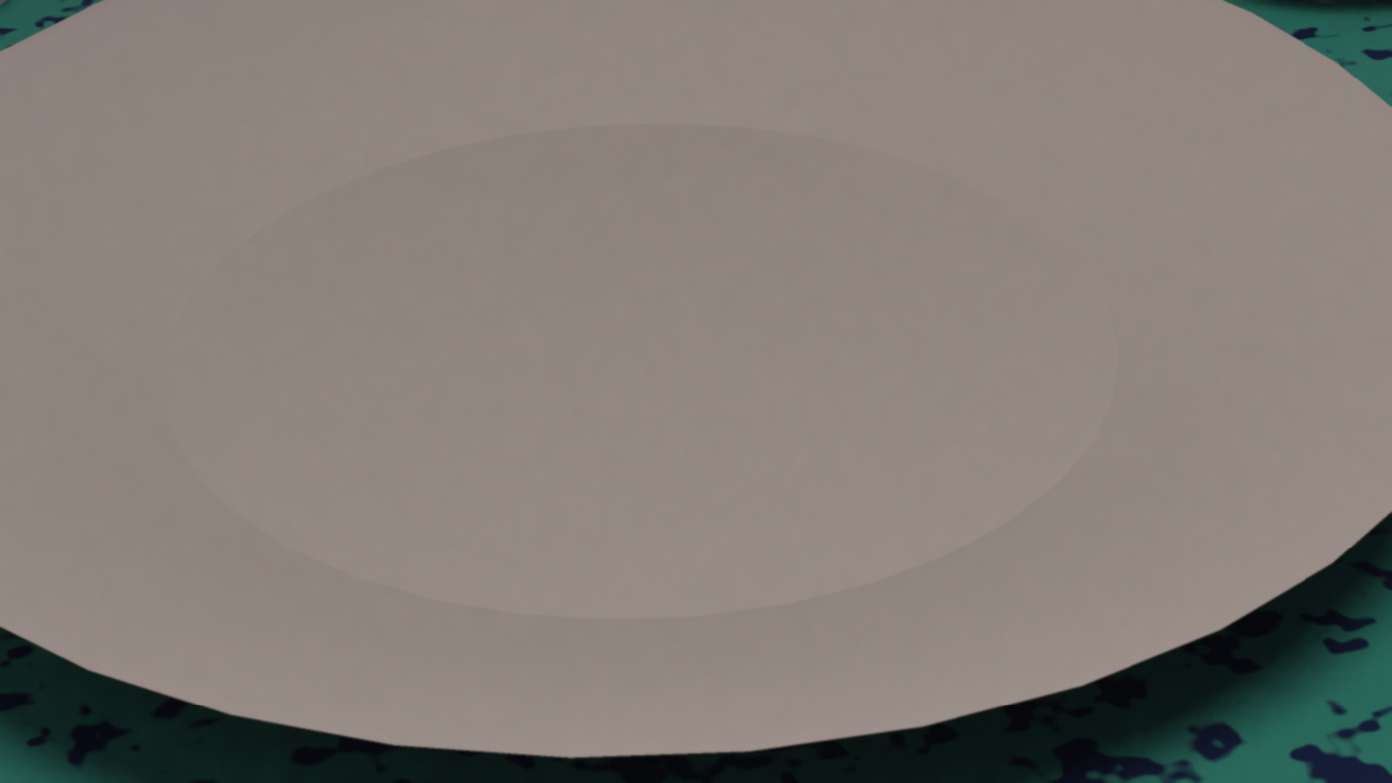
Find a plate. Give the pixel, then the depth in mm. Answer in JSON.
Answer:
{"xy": [676, 355], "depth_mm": 531}

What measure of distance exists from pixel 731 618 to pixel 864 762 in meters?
0.027

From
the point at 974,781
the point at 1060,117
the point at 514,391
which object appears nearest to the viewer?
the point at 974,781

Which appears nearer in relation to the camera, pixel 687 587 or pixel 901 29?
pixel 687 587

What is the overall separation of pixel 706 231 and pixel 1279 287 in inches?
3.24

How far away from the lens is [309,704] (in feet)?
1.448

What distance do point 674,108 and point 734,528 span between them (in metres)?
0.111

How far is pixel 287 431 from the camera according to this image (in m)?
0.516

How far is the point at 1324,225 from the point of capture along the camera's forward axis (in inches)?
21.15

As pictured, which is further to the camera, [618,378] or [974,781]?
[618,378]

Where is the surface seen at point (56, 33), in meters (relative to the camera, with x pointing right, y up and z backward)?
(-0.093, 0.052, -0.582)

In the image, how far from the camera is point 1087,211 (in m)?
0.558

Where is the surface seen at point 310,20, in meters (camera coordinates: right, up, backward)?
(-0.057, 0.055, -0.595)

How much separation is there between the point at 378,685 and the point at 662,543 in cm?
5.6

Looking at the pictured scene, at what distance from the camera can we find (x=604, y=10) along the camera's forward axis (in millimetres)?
602

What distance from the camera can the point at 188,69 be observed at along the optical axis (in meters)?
0.583

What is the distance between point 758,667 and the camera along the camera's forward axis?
17.98 inches

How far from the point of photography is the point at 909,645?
459 millimetres
